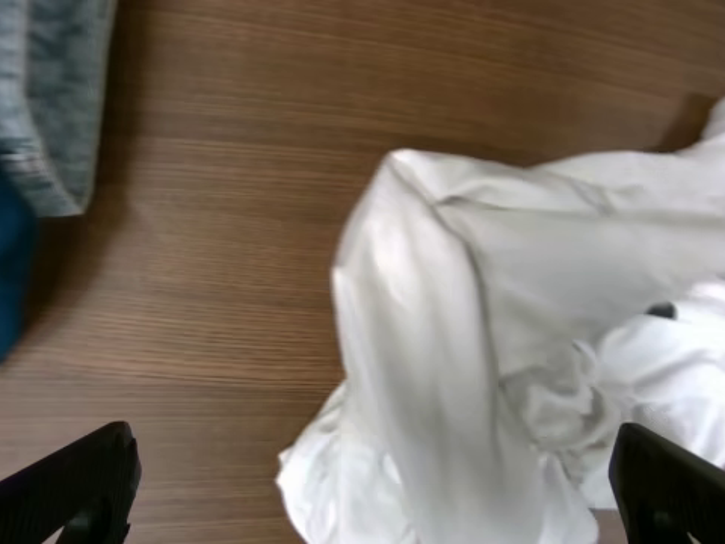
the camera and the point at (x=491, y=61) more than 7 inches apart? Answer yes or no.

Yes

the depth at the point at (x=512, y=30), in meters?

0.304 meters

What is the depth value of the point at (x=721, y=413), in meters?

0.347 meters

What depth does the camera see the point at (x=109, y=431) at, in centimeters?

8.9 centimeters

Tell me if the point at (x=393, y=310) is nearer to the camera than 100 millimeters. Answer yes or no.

No

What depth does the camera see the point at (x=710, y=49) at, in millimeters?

330 millimeters

